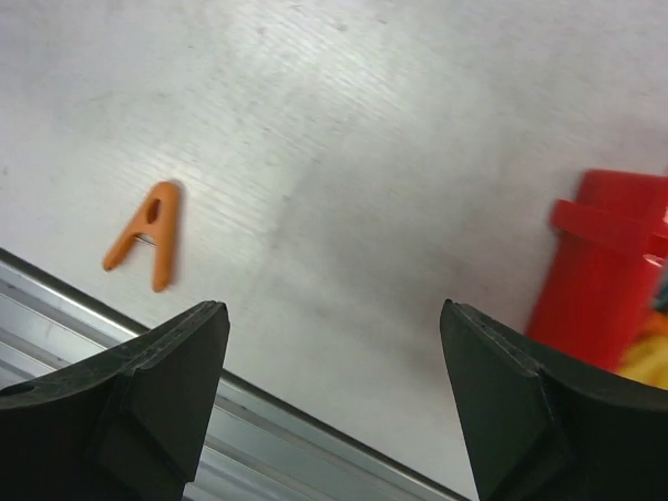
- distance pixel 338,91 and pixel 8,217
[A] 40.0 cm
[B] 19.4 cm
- [B] 19.4 cm
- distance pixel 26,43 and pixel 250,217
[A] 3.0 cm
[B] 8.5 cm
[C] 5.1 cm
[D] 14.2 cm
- [D] 14.2 cm
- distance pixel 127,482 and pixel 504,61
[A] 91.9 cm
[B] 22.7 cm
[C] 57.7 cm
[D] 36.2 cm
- [B] 22.7 cm
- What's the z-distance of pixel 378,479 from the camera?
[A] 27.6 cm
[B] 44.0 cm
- [A] 27.6 cm
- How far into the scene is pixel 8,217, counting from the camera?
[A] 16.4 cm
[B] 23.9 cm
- [B] 23.9 cm
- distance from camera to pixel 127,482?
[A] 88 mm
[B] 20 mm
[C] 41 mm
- [A] 88 mm
